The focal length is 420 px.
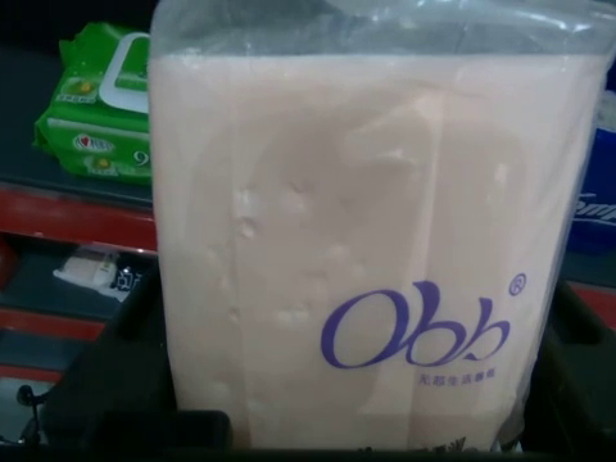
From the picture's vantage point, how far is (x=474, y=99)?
0.057 metres

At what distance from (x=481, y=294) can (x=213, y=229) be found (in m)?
0.043

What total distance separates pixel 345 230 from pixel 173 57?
35 mm

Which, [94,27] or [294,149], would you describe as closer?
[294,149]

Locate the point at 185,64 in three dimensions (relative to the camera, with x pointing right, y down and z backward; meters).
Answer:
(-0.017, -0.023, -0.058)

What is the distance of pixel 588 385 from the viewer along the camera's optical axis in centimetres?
7.1

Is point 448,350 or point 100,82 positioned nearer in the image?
point 448,350

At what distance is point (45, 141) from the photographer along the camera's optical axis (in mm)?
292

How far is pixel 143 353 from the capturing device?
7.7cm

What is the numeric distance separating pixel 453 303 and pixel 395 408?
2.3 cm

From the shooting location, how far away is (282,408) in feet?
0.246

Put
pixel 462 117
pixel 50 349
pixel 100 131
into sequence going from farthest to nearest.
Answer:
pixel 50 349, pixel 100 131, pixel 462 117

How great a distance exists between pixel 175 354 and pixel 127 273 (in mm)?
648

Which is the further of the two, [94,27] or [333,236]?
[94,27]

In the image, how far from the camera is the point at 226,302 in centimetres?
6.9

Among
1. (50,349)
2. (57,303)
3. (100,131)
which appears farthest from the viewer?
(50,349)

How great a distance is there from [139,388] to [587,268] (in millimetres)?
428

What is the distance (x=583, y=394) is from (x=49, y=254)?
0.788 metres

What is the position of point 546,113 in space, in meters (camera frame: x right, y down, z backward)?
(0.034, -0.017, -0.059)

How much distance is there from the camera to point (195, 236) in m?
0.066

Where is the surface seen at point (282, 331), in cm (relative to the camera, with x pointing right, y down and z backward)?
(-0.4, 1.7, -7.0)

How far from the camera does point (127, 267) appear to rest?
2.200 ft

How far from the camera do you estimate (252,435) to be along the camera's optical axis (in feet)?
0.255
